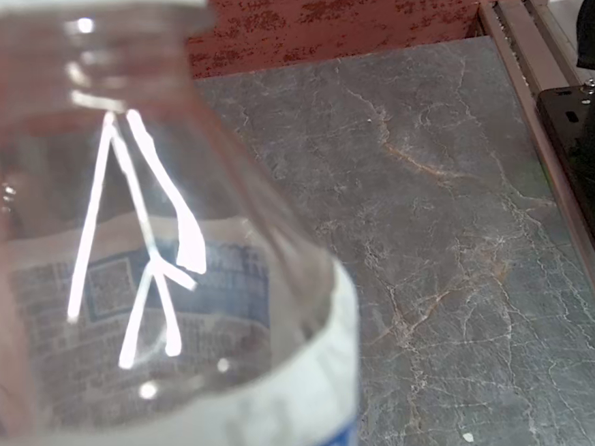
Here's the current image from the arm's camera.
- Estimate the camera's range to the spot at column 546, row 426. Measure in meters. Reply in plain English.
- That's 0.279 m.
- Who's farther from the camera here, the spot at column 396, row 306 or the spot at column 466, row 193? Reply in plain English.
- The spot at column 466, row 193 is farther.
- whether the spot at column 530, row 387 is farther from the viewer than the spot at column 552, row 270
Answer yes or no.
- No.
